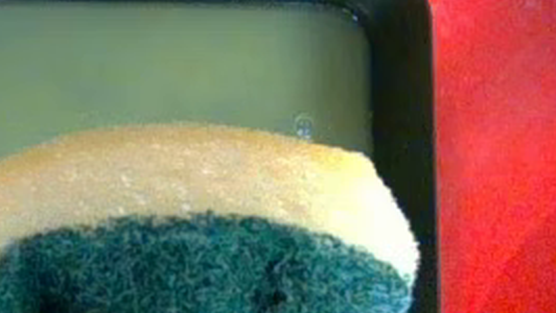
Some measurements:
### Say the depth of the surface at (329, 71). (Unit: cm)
About 26.4 centimeters.

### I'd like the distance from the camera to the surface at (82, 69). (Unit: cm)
It's 24.4 centimeters away.

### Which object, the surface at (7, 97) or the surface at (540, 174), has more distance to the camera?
Probably the surface at (540, 174).

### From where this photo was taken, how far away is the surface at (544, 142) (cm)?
It's 28.3 centimeters away.

